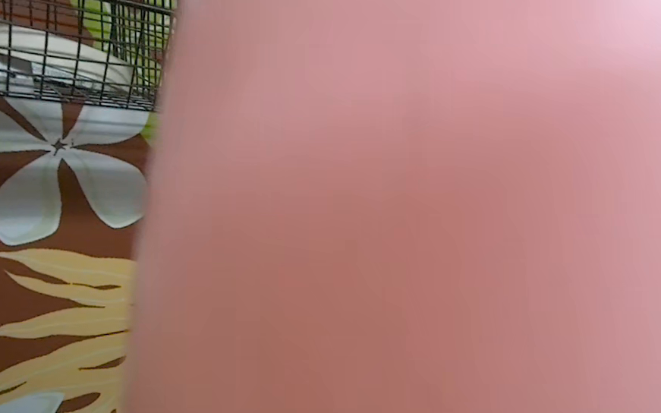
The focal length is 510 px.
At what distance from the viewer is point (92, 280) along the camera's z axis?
0.50 m

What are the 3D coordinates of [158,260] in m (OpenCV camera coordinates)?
(-0.019, 0.006, 0.068)

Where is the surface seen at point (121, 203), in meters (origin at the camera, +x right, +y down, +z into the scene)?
(-0.165, 0.000, 0.501)

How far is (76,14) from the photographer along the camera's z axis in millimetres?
453

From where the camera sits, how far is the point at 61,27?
0.45 m

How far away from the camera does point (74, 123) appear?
1.547 ft

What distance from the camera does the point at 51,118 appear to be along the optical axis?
1.524ft

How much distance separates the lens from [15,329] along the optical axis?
19.06 inches

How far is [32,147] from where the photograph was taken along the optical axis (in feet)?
1.52

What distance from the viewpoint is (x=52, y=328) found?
497mm

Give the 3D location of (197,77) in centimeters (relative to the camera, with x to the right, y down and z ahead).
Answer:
(-1.3, -1.3, 6.5)

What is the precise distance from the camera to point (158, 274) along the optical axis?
67 mm
